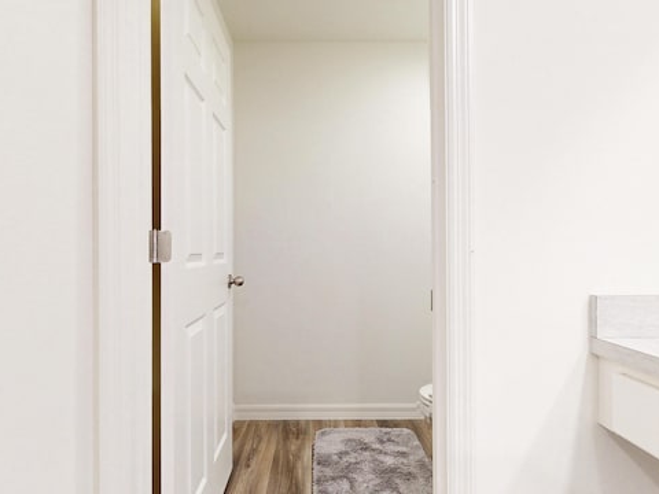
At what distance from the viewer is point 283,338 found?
9.67 feet

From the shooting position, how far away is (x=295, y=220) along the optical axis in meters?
2.95

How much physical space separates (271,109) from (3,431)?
253 cm

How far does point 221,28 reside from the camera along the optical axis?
77.7 inches

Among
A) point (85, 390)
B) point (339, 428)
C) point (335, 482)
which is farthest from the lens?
point (339, 428)

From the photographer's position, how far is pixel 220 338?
192 cm

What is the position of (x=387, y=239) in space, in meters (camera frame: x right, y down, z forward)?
(0.35, -0.05, 2.95)

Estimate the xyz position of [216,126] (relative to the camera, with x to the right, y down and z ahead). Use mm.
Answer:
(-432, -457, 1853)

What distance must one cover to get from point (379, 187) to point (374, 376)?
1.14m

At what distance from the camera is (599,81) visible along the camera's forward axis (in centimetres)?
111

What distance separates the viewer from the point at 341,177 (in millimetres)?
2949

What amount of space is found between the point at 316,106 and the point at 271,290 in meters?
1.15

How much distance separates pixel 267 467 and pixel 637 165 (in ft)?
6.55

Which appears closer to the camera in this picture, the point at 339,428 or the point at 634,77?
the point at 634,77

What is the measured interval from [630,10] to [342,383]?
237 centimetres

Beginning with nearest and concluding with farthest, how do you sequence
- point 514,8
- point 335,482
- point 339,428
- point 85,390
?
point 85,390, point 514,8, point 335,482, point 339,428

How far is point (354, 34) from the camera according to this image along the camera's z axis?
2872mm

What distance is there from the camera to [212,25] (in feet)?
5.88

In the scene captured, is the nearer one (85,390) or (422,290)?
(85,390)

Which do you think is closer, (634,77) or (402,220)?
(634,77)

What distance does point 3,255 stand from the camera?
0.68 m

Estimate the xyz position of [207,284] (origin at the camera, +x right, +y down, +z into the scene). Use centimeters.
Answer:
(-42, 13, 169)

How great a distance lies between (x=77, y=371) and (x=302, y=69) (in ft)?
8.12
